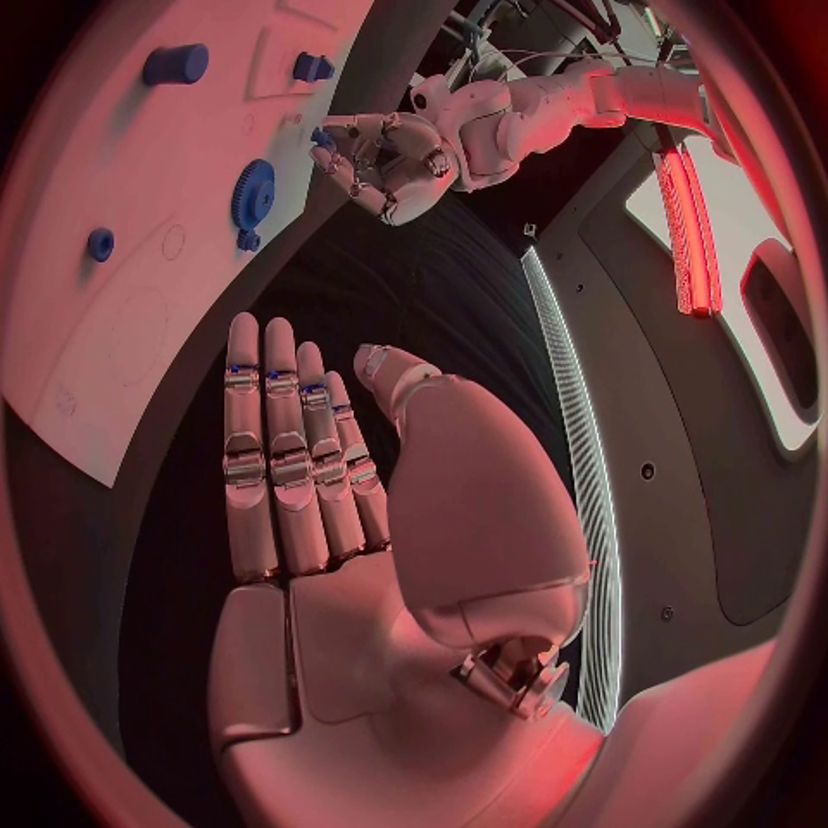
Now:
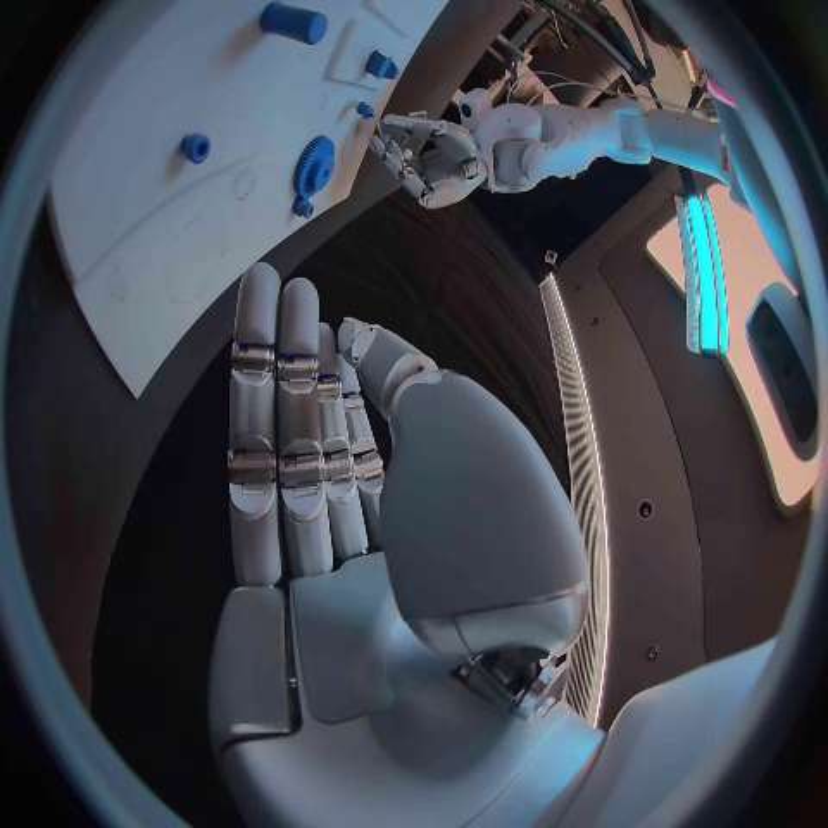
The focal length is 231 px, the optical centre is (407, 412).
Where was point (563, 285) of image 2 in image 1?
[544, 256]
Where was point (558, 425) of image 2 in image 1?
[551, 397]
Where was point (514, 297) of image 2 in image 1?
[496, 276]
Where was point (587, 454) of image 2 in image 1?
[584, 422]
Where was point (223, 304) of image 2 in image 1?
[181, 363]
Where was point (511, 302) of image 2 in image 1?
[493, 282]
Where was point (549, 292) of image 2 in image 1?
[531, 265]
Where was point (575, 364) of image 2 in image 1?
[564, 334]
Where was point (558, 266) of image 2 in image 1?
[537, 237]
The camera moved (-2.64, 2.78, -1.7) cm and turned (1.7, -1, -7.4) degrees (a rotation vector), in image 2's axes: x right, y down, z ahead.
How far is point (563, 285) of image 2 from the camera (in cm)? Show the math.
In image 1: (544, 256)
Lens distortion: too large to triangulate
Depth ≈ 235.9 cm
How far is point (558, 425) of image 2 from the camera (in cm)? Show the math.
In image 1: (551, 397)
Lens distortion: too large to triangulate
Depth ≈ 165.7 cm
